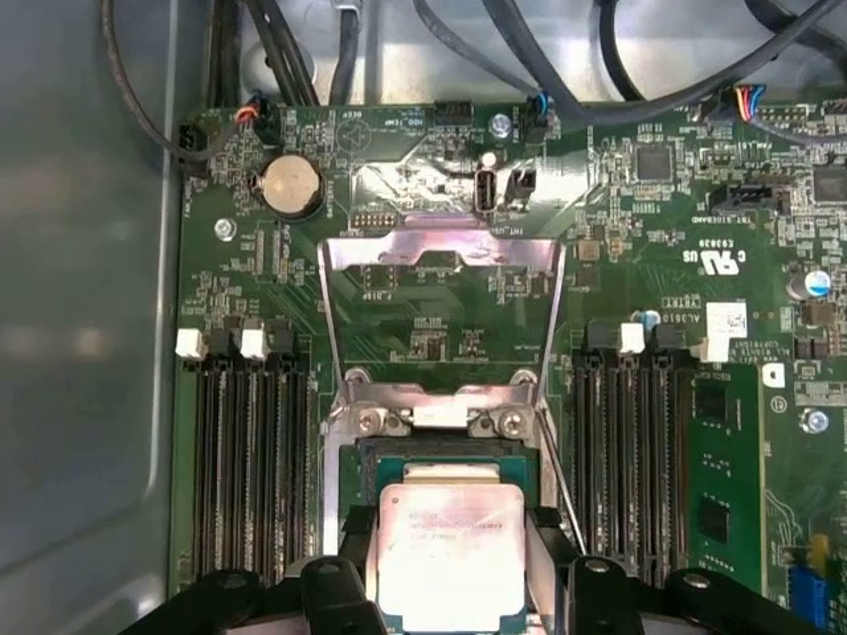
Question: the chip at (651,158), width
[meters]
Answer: 0.011 meters.

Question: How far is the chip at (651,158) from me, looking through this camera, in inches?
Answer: 6.9 inches.

